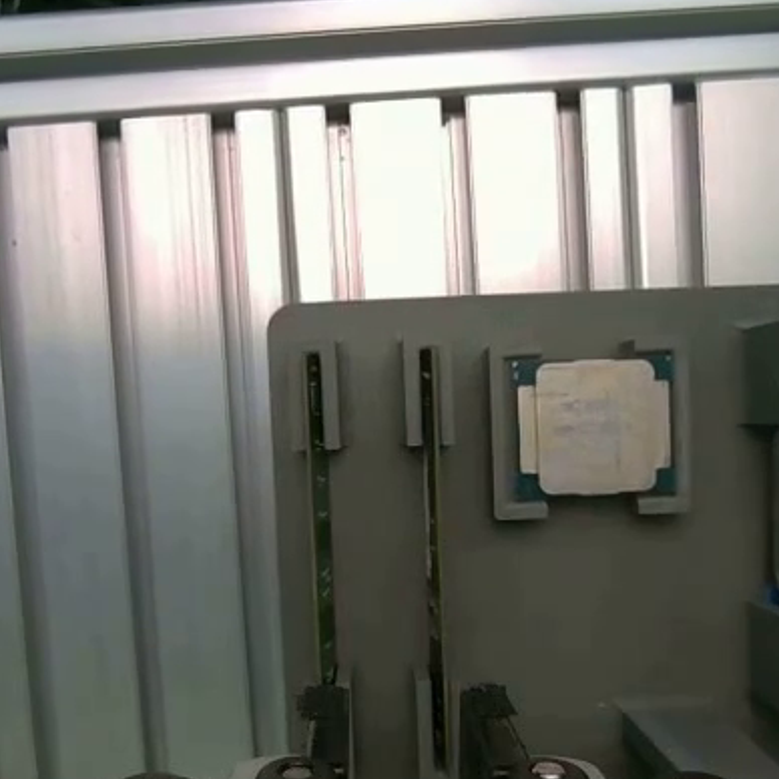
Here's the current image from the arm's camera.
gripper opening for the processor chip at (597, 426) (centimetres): 5.0
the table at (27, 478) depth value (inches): 11.0
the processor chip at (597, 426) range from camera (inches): 10.0
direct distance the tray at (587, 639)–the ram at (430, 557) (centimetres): 6.3
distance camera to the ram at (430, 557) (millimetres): 261
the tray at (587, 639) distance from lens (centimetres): 27.1
